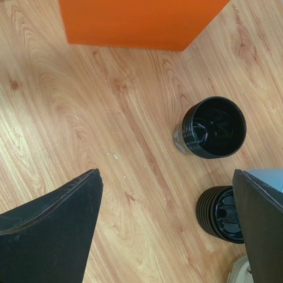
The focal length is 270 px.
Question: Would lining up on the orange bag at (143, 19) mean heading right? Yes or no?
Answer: no

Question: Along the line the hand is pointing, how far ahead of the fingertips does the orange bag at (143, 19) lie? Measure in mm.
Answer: Roughly 325 mm ahead of the tips.

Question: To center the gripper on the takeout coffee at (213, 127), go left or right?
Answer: I'd say right.

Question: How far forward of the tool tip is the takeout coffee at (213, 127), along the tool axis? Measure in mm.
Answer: It's 241 mm.

